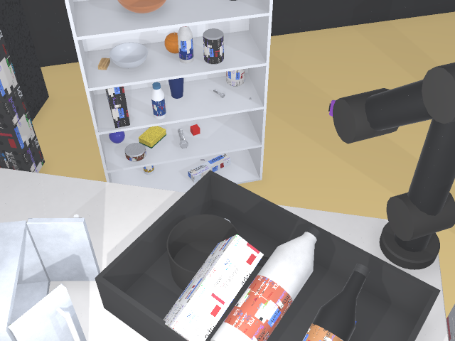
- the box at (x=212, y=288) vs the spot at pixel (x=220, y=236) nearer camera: The box at (x=212, y=288)
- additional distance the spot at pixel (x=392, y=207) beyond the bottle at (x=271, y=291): 21 cm
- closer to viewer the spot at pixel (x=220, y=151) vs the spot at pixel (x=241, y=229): The spot at pixel (x=241, y=229)
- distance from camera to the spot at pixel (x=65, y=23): 292 cm
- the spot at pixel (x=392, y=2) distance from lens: 334 cm
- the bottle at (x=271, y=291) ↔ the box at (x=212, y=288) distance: 12 cm
